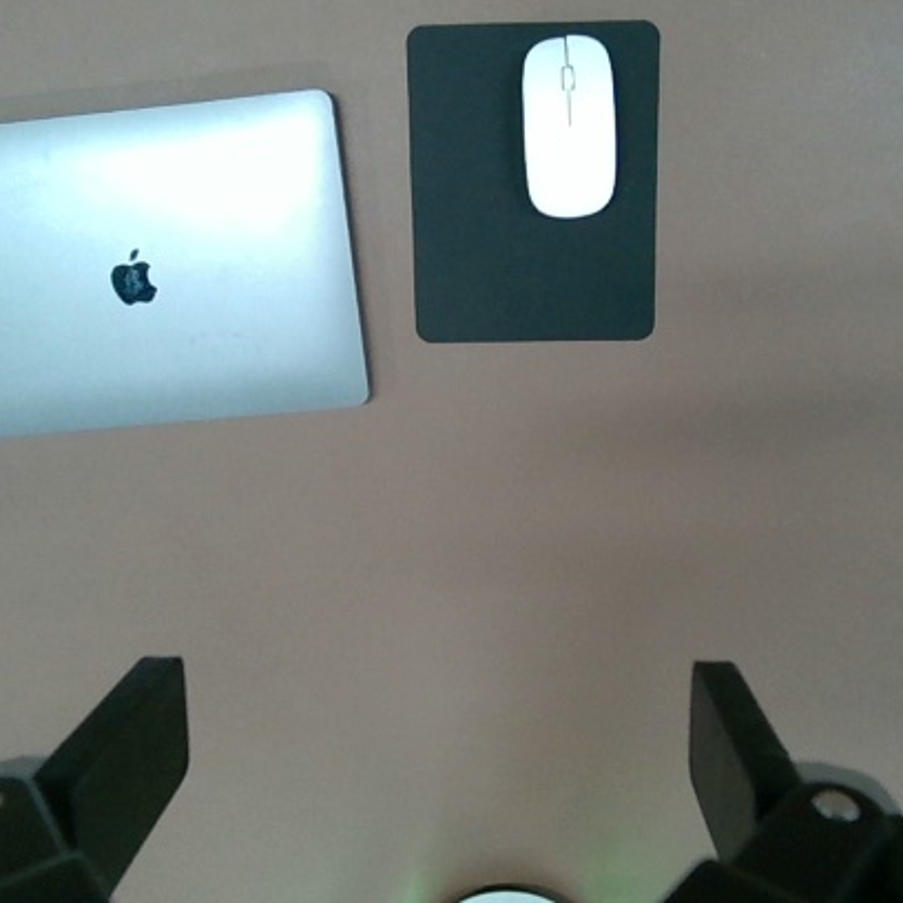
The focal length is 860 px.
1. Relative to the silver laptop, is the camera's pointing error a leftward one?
No
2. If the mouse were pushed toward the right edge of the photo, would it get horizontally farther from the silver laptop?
Yes
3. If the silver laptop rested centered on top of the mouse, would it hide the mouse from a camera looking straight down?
Yes
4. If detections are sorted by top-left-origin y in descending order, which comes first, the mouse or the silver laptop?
The silver laptop
